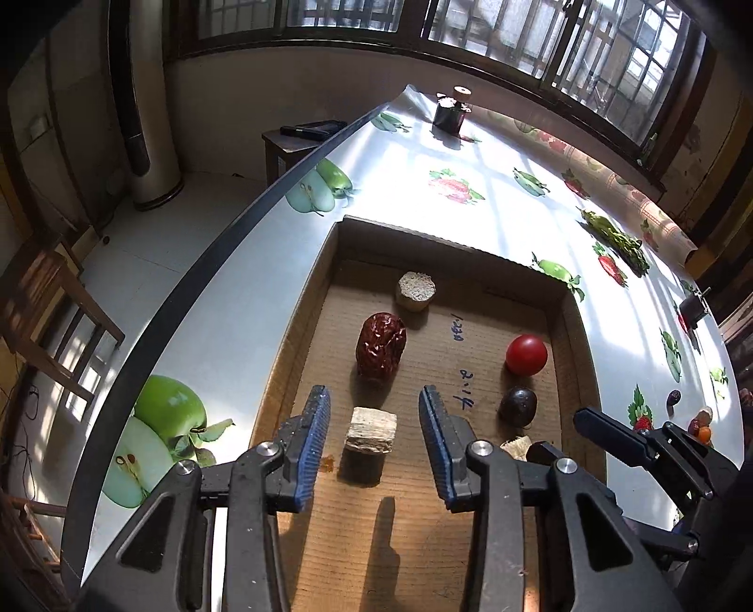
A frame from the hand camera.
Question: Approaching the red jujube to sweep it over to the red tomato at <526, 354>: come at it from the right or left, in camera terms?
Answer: Left

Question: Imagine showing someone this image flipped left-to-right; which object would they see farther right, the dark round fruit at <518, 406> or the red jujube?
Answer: The red jujube

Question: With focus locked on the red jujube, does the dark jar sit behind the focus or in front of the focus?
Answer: Behind the focus

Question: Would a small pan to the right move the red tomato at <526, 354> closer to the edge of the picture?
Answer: No

